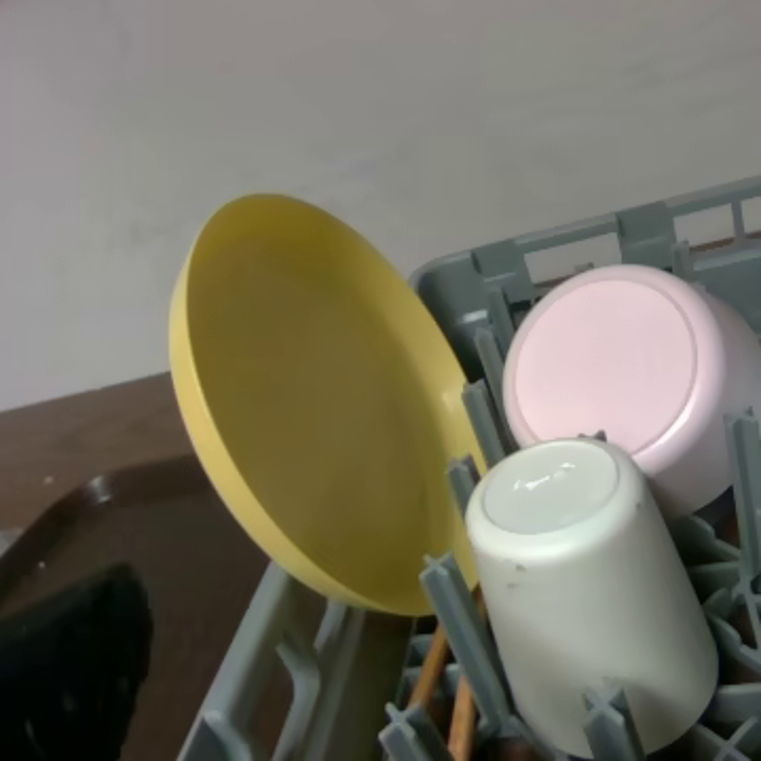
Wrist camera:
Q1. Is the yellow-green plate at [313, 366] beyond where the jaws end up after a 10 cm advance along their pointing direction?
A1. yes

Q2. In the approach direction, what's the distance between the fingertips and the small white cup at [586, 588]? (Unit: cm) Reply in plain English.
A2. 7.9 cm.

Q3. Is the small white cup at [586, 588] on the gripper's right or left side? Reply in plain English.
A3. I'd say right.

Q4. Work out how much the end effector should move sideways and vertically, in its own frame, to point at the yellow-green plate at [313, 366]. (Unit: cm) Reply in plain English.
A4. Shift 7.2 cm to the left and 4.6 cm down.

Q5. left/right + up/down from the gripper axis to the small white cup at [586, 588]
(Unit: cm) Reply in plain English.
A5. The alignment correction needed for the small white cup at [586, 588] in the gripper's own frame is 3.0 cm to the right and 6.3 cm down.

